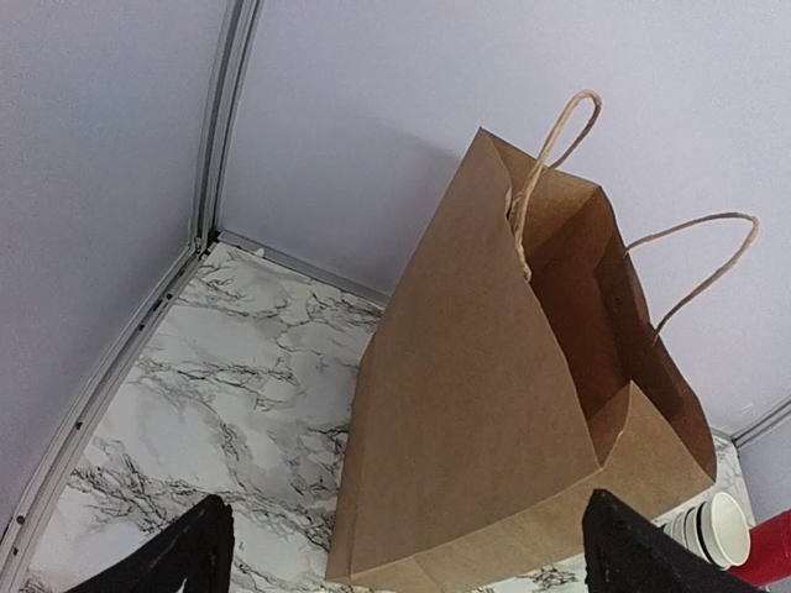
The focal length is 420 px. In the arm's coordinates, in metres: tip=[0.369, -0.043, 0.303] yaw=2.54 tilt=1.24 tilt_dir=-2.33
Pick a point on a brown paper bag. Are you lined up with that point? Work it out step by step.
Brown paper bag: pixel (520, 388)
Spot straight below the gripper: (272, 590)
Gap right in the image ≈ 0.058 m
Gap up in the image ≈ 0.063 m
Image right, in the arm's axes = (cos(yaw), sin(yaw)) = (cos(2.54), sin(2.54)) = (-0.824, 0.566)
Image up, in the arm's axes = (-sin(yaw), cos(yaw)) = (-0.566, -0.824)
Move = gap right * image right + gap up * image up = 0.058 * (-0.824, 0.566) + 0.063 * (-0.566, -0.824) = (-0.083, -0.019) m
Goal = tip + move = (0.369, -0.043) + (-0.083, -0.019) = (0.286, -0.062) m
Distance to move = sqrt((-0.083)^2 + (-0.019)^2) = 0.085 m
Lined up (within 0.02 m)? 0.085 >= 0.02, so no
